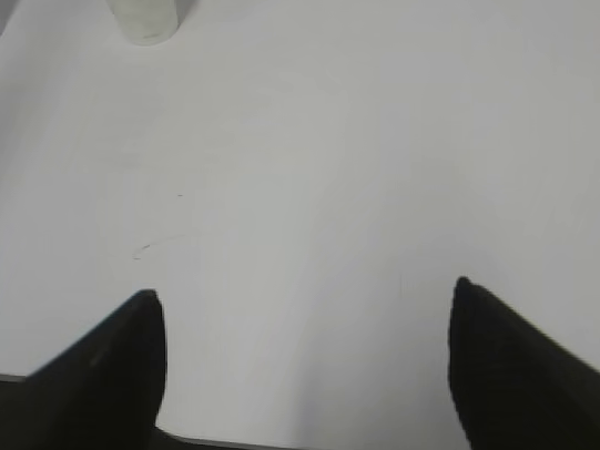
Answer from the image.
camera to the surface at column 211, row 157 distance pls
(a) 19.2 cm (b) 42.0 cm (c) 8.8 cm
b
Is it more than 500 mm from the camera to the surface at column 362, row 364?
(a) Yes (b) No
b
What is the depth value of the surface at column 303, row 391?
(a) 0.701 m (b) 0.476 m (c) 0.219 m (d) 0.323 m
d
